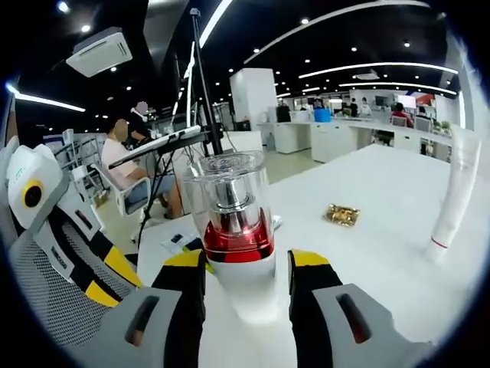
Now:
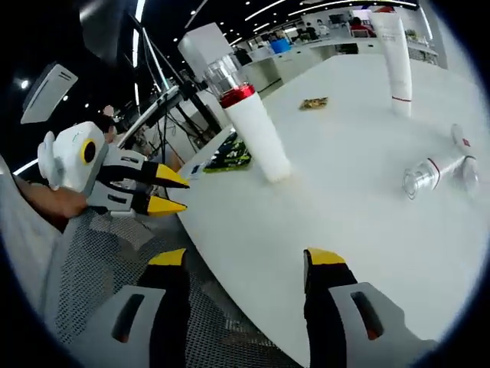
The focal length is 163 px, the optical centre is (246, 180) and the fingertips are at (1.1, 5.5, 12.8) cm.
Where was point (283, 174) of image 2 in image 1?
[262, 322]
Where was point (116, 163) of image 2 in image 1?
[69, 214]
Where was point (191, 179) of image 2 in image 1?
[168, 248]
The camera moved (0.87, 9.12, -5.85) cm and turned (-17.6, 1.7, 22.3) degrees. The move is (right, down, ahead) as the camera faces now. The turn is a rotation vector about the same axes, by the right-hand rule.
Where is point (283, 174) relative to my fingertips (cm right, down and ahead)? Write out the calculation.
Same point in image 1: (262, 322)
Lens distortion: too large to triangulate
Depth by eye ≈ 20.9 cm
Right of the camera ≈ 4.9 cm
Down from the camera ≈ -0.8 cm
Offset = (right, down, depth) − fingertips = (4.9, -0.8, 20.9) − (1.1, 5.5, 12.8) = (3.8, -6.3, 8.1) cm
Between the fingers? no
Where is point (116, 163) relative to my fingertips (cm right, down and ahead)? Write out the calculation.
Same point in image 1: (69, 214)
Lens distortion: too large to triangulate
Depth by eye ≈ 15.5 cm
Right of the camera ≈ -16.3 cm
Down from the camera ≈ -2.2 cm
Offset = (right, down, depth) − fingertips = (-16.3, -2.2, 15.5) − (1.1, 5.5, 12.8) = (-17.4, -7.7, 2.7) cm
Between the fingers? no
